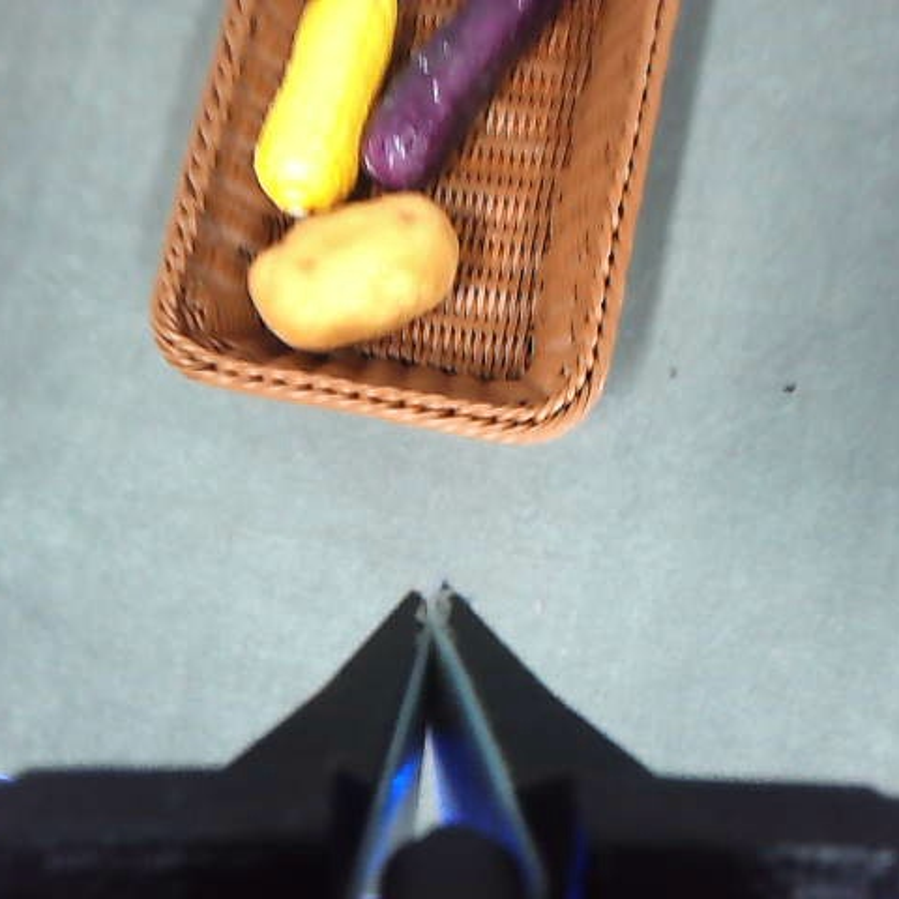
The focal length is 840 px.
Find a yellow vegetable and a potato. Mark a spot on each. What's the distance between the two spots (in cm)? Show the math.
Yellow vegetable: pixel (324, 98), depth ≈ 37.6 cm
Potato: pixel (353, 274), depth ≈ 34.9 cm
Difference in the image plane ≈ 8.5 cm
Depth difference = 37.6 − 34.9 = 2.7 cm
Total distance = √(difference in the image plane² + depth difference²) = √(8.5² + 2.7²) = 8.9 cm
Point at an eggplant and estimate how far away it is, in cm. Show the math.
Pixel: (444, 85)
Opposite edges: (414, 52), (485, 104)
Apparent span = √((485 − 414)² + (104 − 52)²) = 88 px
Physical span ≈ 3.9 cm
Distance from the camera = focal length × physical span / apparent span = 840 × 3.9 / 88 = 37.2 cm
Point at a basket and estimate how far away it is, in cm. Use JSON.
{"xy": [512, 253], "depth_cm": 40.6}
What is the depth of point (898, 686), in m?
0.378
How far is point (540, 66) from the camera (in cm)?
41.6
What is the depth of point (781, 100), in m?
0.415
